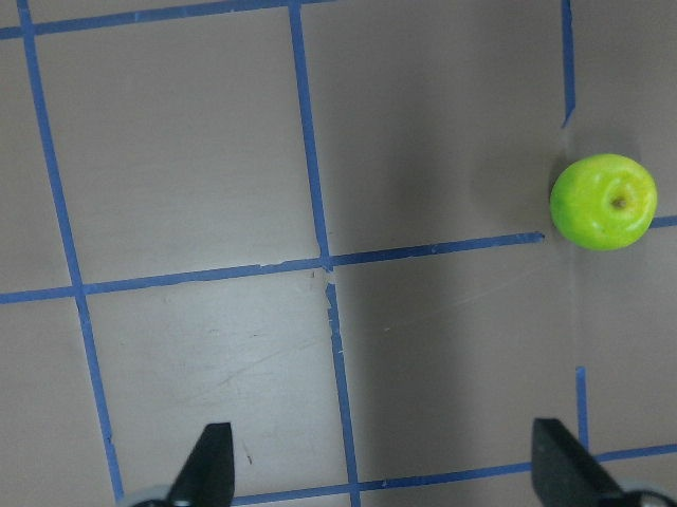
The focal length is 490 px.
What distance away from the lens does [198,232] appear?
46.1 cm

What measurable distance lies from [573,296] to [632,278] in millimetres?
59

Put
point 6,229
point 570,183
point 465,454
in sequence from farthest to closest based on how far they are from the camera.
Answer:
point 465,454
point 6,229
point 570,183

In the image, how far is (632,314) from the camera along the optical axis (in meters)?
0.483

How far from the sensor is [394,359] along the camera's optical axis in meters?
0.485

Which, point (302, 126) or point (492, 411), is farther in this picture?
point (492, 411)

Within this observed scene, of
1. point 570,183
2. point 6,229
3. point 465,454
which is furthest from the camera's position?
point 465,454

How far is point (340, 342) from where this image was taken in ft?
1.578

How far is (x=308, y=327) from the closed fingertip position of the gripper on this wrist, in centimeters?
32.1

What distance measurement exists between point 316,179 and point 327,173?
11mm

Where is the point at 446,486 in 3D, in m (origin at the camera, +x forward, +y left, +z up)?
(0.507, -0.109, -0.239)

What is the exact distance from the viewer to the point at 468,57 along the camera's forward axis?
1.452 ft

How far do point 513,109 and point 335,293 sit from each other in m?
0.238

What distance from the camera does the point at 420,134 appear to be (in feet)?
1.483

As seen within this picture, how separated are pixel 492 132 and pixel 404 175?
0.295 ft

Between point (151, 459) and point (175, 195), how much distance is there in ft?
0.880

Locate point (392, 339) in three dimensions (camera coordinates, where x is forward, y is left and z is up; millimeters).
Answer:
(481, -51, -83)

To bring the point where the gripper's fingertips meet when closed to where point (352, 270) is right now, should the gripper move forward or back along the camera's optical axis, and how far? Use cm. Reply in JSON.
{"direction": "forward", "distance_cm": 31.0}

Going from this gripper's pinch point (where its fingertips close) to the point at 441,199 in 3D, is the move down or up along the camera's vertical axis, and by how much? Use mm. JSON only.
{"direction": "up", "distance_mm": 111}

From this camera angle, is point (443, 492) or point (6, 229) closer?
point (6, 229)

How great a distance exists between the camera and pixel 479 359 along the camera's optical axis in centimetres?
48.7

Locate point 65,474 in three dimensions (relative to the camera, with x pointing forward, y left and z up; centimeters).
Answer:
(49.5, 28.0, -22.3)

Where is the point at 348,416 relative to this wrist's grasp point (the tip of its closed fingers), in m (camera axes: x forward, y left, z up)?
(0.333, 0.005, -0.105)

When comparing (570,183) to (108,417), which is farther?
(108,417)

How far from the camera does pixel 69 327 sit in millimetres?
472

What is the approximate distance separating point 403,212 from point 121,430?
1.159ft

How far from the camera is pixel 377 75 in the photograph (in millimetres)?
443
